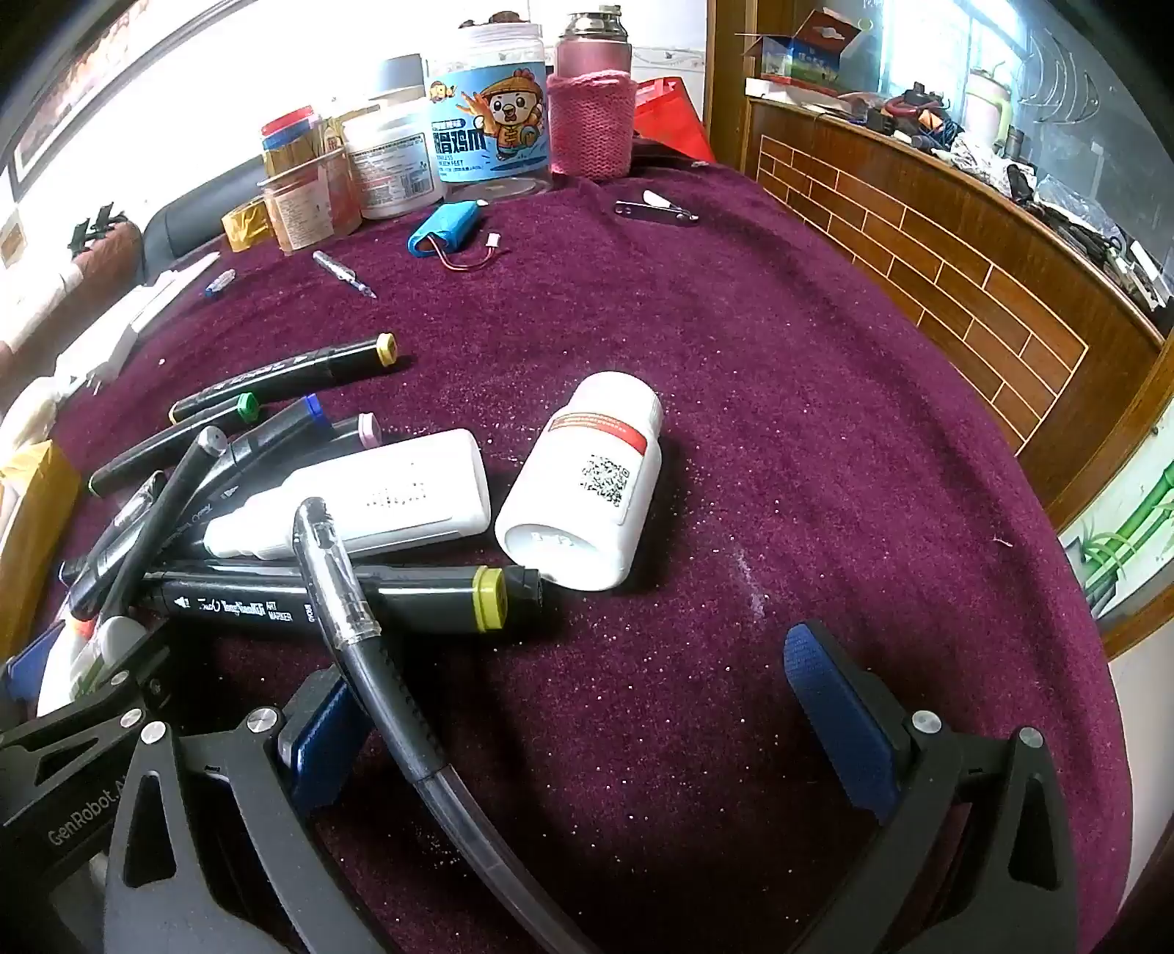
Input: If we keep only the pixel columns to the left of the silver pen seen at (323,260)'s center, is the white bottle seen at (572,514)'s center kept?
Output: no
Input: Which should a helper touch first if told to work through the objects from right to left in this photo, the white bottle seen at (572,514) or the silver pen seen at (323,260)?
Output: the white bottle
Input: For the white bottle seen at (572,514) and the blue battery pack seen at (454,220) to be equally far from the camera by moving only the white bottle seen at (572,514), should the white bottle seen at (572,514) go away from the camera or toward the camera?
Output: away from the camera
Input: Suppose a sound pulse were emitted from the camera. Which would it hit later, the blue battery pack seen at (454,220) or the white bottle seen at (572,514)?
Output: the blue battery pack
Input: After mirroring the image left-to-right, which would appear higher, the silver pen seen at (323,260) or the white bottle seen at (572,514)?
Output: the silver pen
